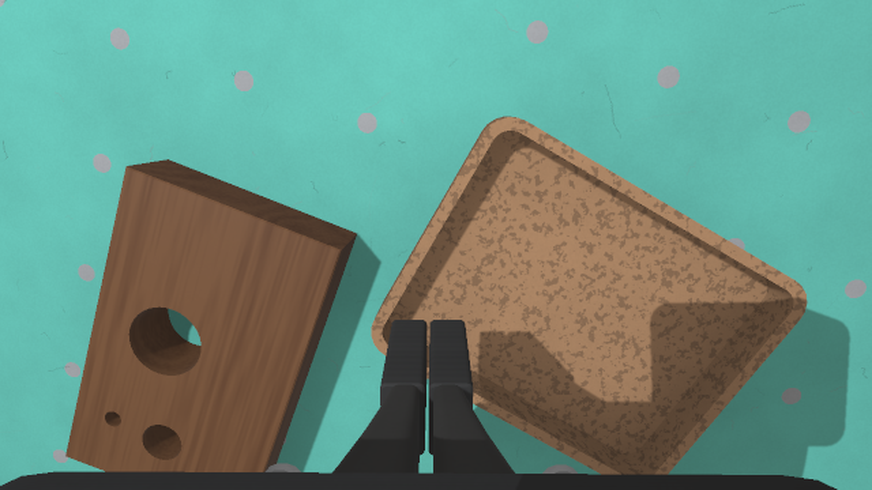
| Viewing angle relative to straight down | 16 degrees |
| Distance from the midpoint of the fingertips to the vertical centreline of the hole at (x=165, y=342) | 9.7 centimetres |
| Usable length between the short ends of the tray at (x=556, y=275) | 10.9 centimetres |
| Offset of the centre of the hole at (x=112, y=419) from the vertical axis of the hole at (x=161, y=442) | 2.0 centimetres |
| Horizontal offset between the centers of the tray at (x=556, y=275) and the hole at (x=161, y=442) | 15.7 centimetres |
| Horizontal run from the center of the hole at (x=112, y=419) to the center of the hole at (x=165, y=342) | 4.0 centimetres |
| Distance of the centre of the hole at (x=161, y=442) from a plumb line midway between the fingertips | 11.7 centimetres |
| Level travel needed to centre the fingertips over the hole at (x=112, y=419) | 12.9 centimetres |
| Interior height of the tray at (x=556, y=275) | 1.5 centimetres |
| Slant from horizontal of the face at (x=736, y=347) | 90 degrees |
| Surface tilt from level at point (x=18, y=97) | 0 degrees |
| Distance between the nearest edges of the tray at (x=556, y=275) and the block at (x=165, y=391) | 1.8 centimetres |
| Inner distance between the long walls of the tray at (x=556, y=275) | 8.3 centimetres |
